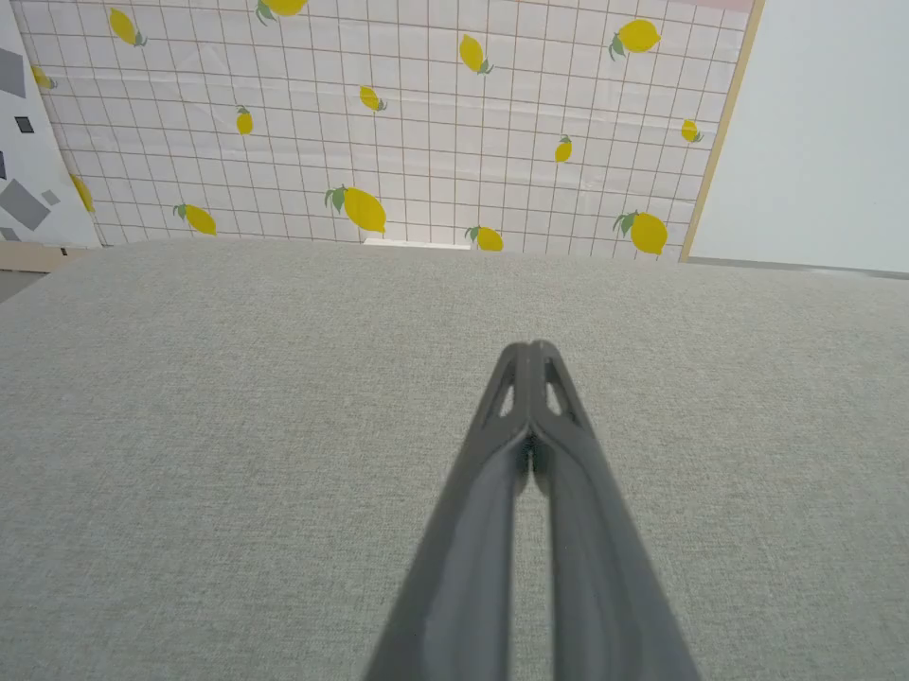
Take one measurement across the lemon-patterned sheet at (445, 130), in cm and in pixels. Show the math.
Real size ≈ 125.8 cm
Endpoints: (55, 130), (715, 130)
Size in pixels = 715 − 55 = 660 px
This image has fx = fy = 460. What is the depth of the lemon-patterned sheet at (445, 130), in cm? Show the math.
Distance from the camera = focal length × real size / size in pixels = 460 × 125.8 / 660 = 87.7 cm
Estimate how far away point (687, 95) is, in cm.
83.4
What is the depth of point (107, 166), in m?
0.884
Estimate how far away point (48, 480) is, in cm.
21.2
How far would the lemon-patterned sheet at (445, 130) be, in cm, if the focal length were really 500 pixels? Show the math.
Distance from the camera = focal length × real size / size in pixels = 500 × 125.8 / 660 = 95.3 cm
